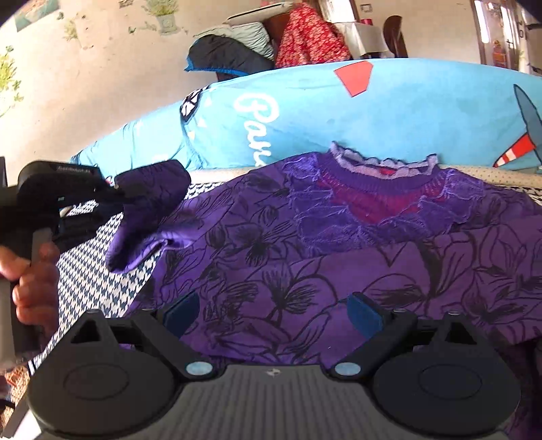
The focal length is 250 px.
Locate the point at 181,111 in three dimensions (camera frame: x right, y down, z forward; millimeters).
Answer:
(-195, -263, 467)

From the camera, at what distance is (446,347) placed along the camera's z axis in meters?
0.056

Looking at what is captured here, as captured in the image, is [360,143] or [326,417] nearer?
[326,417]

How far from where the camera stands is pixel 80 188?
175 mm

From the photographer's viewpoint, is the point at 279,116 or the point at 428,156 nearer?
the point at 428,156

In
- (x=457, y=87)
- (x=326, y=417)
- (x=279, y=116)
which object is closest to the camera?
(x=326, y=417)

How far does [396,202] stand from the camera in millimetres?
273

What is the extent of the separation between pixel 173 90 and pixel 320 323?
1754 millimetres

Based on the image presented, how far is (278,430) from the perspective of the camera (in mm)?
38

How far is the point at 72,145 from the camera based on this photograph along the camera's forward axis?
1.023 meters

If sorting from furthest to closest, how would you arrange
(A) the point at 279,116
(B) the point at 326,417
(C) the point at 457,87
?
(A) the point at 279,116 > (C) the point at 457,87 > (B) the point at 326,417

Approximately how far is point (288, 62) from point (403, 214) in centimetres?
129.3

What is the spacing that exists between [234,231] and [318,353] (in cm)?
19.6

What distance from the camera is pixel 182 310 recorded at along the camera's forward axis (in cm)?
10.3

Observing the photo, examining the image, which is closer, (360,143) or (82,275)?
(360,143)

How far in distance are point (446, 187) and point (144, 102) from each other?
1653 millimetres

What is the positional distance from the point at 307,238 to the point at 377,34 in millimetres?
2135

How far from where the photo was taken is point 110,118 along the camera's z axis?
1.156 m

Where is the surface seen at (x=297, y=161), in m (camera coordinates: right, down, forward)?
(0.037, -0.111, 0.371)

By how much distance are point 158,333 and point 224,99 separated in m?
0.455

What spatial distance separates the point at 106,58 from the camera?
99.0 cm

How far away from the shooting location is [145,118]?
0.543m

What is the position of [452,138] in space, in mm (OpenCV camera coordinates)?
(260, -140, 277)
